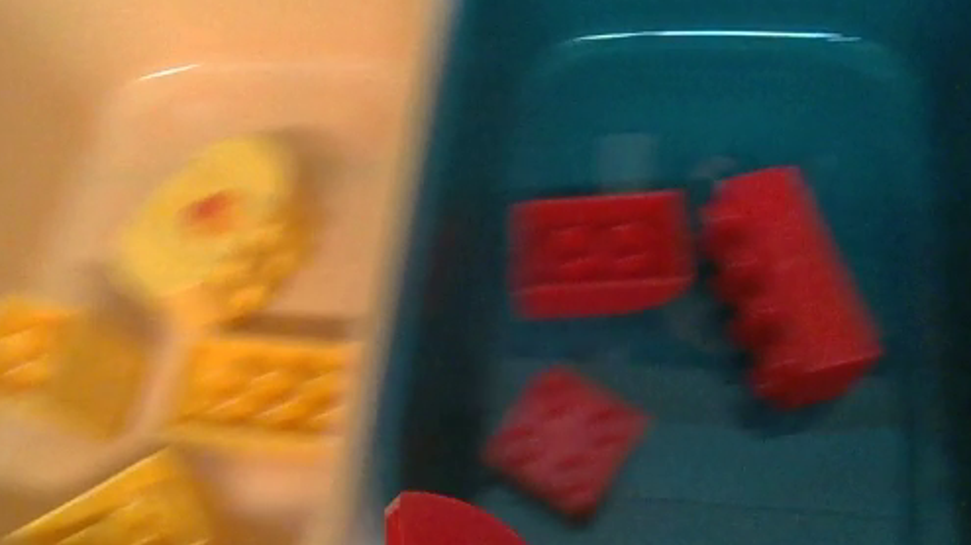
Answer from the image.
[request] Is the strip of image to the left of the orange container at column 142, row 38 wider than the strip to its right?
[reply] no
[request] Measured horizontally, which side edge of the photo is a longer distance from the dark teal container at column 664, row 28: right or left?
[reply] left
